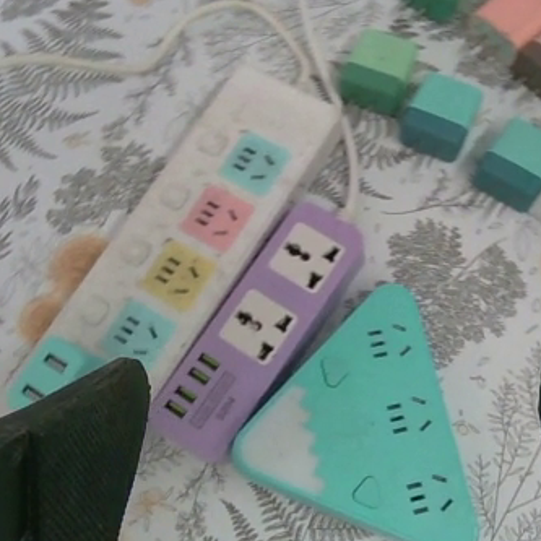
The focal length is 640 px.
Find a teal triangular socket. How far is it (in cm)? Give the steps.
Pixel: (353, 439)
Edge pixels: (305, 362), (476, 526)
Span in pixels = sqrt((476 - 305)^2 + (526 - 362)^2) = 237 px
Real span: about 12.3 cm
Distance from the camera = focal length * real span / span in pixels = 640 * 12.3 / 237 = 33.2 cm
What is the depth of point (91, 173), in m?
0.430
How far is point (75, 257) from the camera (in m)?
0.412
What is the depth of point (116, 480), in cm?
13.0
